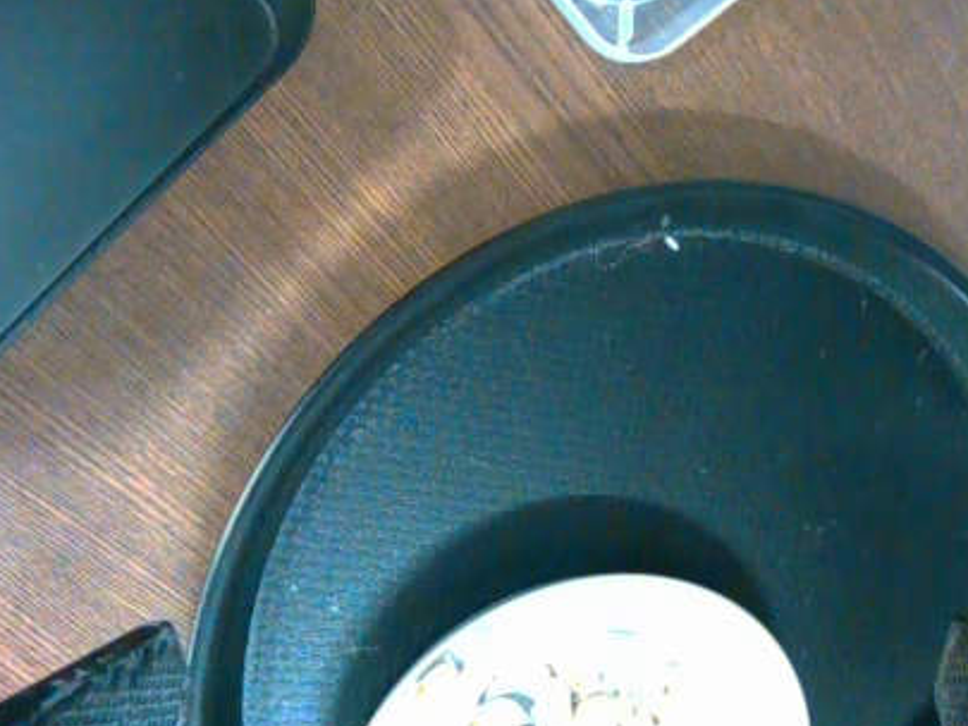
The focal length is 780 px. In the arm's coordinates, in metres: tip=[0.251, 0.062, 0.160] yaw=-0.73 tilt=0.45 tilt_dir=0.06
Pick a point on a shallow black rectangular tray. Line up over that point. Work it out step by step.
Shallow black rectangular tray: at (25, 84)
Going straight down, the gripper lands at: (400, 417)
Gap right in the image ≈ -0.099 m
Gap up in the image ≈ 0.098 m
Image right, in the arm's axes = (cos(yaw), sin(yaw)) = (cos(-0.73), sin(-0.73)) = (0.745, -0.667)
Image up, in the arm's axes = (-sin(yaw), cos(yaw)) = (0.667, 0.745)
Move = gap right × image right + gap up × image up = -0.099 × (0.745, -0.667) + 0.098 × (0.667, 0.745) = (-0.008, 0.139) m
Goal = tip + move = (0.251, 0.062) + (-0.008, 0.139) = (0.243, 0.201) m
Length of the move = √((-0.008)² + 0.139²) = 0.139 m
Already lined up (within 0.02 m)? 0.139 ≥ 0.02, so no
